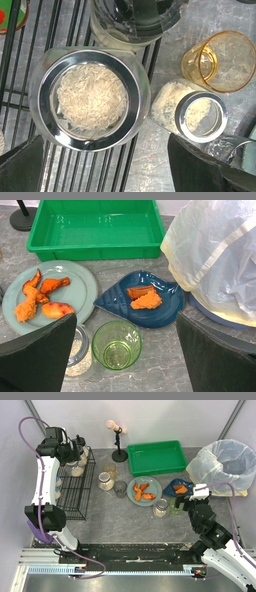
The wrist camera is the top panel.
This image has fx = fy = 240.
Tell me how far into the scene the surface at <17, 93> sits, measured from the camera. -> 37.8 cm
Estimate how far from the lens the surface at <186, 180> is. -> 11.4 cm
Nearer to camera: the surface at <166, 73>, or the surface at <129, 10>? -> The surface at <129, 10>
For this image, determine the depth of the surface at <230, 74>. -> 38.5 cm
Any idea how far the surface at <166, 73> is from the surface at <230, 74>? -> 9.8 cm
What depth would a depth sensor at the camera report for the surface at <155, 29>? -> 16.0 cm
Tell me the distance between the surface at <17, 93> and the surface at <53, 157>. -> 12.4 cm
